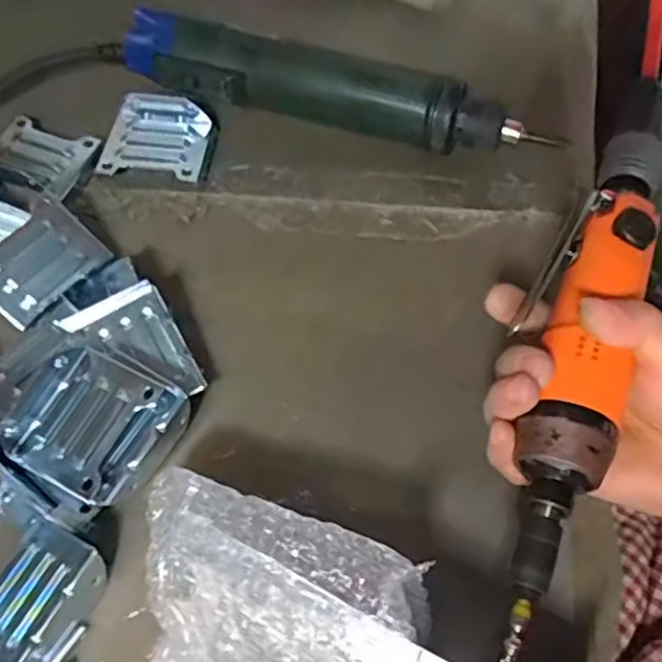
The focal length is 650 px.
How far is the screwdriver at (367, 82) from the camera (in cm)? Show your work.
Edges: (122, 43), (561, 144)
Actual span across the line of sight ≈ 26.3 cm
Span in pixels = √((561 - 122)² + (144 - 43)²) = 450 px
Depth = focal length × actual span / span in pixels = 650 × 26.3 / 450 = 38.0 cm
